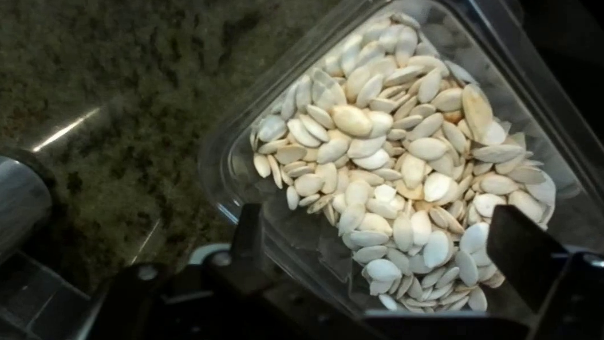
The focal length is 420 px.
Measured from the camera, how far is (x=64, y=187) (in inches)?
10.80

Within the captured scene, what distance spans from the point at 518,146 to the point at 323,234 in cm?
10.6

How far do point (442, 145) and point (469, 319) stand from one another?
0.419 ft

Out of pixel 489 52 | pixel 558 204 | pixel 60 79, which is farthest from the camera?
pixel 60 79

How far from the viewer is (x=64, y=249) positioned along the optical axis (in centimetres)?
29.5

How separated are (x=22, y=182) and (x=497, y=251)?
264mm

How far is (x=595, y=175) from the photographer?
0.205m

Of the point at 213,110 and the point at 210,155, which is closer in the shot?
the point at 210,155

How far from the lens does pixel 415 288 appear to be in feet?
0.750

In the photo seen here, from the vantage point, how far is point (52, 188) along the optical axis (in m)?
0.275

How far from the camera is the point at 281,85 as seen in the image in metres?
0.206

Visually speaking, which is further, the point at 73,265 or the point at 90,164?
the point at 73,265

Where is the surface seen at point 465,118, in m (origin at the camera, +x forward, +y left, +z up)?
(0.205, -0.079, 0.025)

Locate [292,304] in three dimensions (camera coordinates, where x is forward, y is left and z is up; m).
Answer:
(0.090, 0.002, -0.029)

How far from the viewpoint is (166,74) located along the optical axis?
0.784ft

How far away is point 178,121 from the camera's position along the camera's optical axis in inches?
9.87

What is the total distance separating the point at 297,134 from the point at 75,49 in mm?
140
